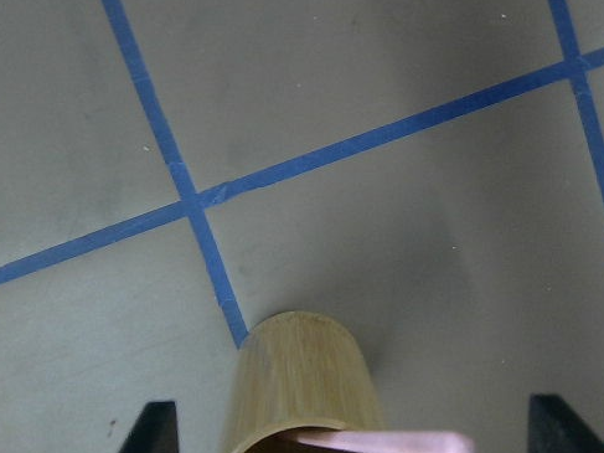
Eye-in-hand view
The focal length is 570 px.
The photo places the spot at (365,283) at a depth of 348 mm.
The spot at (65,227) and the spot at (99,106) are 74 mm apart.
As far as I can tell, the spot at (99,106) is 324 mm from the camera.
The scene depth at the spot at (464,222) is 342 mm.
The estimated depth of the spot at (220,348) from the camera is 354 mm.
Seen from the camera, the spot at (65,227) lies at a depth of 337 mm.
